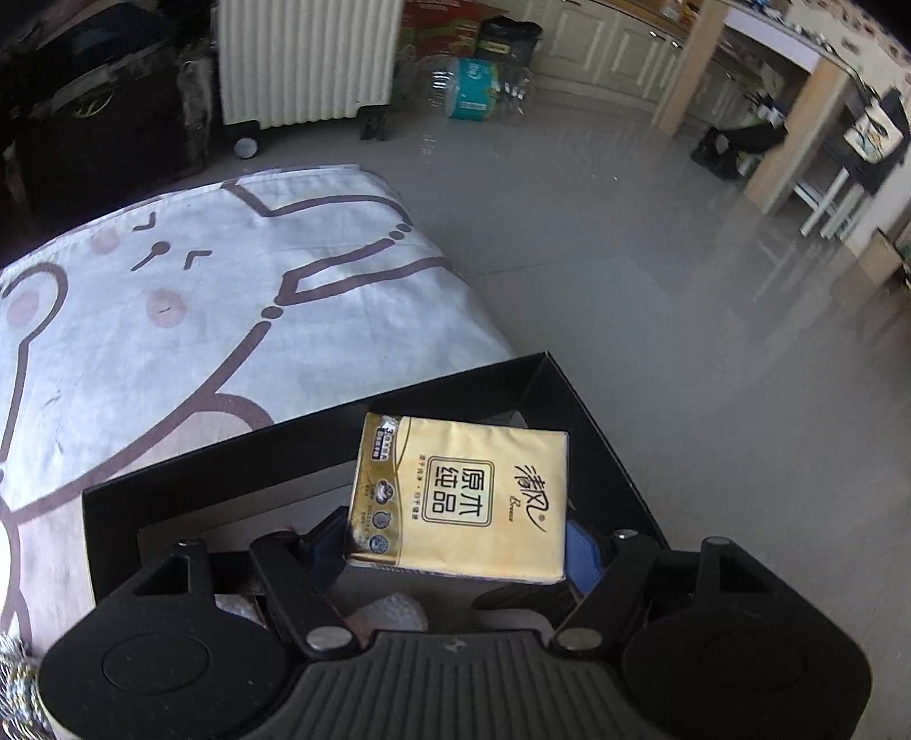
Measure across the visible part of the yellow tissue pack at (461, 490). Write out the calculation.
Actual size: about 4.6 cm
Endpoints: (453, 575), (468, 423)
Size in the image = sqrt((468 - 453)^2 + (575 - 423)^2) = 153 px
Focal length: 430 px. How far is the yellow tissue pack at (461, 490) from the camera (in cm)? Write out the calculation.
Depth = focal length * actual size / size in the image = 430 * 4.6 / 153 = 12.9 cm
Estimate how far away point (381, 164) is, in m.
0.69
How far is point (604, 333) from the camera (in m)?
0.55
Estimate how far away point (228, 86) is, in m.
0.52
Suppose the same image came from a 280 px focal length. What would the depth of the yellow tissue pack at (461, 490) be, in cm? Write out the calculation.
Depth = focal length * actual size / size in the image = 280 * 4.6 / 153 = 8.4 cm
